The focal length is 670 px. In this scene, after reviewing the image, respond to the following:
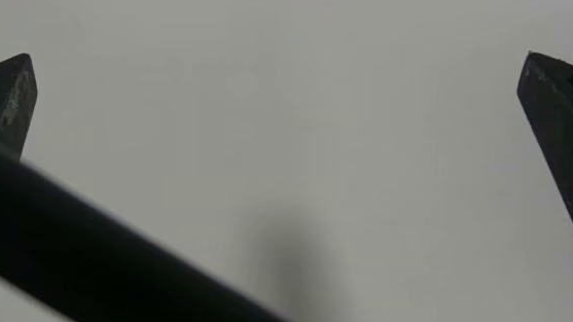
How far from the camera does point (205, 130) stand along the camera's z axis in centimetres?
29.3

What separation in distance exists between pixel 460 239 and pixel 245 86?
0.376ft

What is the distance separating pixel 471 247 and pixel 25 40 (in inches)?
9.04

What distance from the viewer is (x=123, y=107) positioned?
299mm

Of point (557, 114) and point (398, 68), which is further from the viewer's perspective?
point (398, 68)

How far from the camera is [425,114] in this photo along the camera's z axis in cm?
30.0

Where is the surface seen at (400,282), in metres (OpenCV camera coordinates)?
(0.041, 0.044, 0.255)

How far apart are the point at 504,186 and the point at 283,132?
9.3cm

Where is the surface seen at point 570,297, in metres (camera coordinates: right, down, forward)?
(0.101, 0.048, 0.253)

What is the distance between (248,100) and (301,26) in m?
0.054

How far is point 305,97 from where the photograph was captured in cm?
30.4

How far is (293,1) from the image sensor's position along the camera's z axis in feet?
1.118

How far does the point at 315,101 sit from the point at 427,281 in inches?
3.69

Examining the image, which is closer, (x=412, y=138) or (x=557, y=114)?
(x=557, y=114)

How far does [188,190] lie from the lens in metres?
0.275

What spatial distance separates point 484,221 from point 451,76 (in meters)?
0.075

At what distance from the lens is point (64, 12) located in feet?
1.097

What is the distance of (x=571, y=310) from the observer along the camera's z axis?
251 millimetres

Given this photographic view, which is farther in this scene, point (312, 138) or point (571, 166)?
point (312, 138)

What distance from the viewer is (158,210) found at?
269mm

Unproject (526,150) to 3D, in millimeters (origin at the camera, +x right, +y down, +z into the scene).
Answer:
(100, -5, 290)
